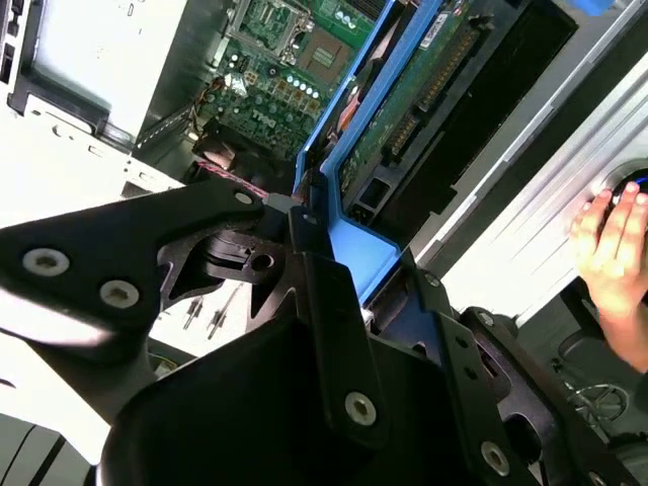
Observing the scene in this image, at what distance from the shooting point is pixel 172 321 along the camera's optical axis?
585mm

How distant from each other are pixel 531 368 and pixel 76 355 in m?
0.11

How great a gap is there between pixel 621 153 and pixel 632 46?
257 millimetres

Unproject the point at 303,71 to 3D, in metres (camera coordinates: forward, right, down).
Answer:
(0.392, -0.019, -0.167)

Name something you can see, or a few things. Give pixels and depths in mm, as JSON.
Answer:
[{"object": "motherboard", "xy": [295, 61], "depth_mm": 387}, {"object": "open computer case", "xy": [527, 61], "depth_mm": 113}, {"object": "disk", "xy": [410, 101], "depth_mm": 127}, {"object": "ribbed table", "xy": [516, 238], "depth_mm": 503}]

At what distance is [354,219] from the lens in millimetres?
142

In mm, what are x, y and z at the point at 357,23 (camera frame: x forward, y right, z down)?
(373, 33, -203)

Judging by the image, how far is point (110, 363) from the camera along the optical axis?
0.218 ft

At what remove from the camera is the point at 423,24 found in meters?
0.14

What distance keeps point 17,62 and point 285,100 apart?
221 mm

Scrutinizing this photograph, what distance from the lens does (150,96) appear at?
27.6 centimetres

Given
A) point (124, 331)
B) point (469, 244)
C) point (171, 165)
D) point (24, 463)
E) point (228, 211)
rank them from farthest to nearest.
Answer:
1. point (24, 463)
2. point (171, 165)
3. point (469, 244)
4. point (228, 211)
5. point (124, 331)

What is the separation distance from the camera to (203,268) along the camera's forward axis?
10.5 centimetres

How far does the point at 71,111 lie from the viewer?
271mm

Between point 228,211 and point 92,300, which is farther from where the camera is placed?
point 228,211

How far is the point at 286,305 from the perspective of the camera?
0.10 meters

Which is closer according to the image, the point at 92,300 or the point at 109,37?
the point at 92,300

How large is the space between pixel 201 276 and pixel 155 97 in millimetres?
228
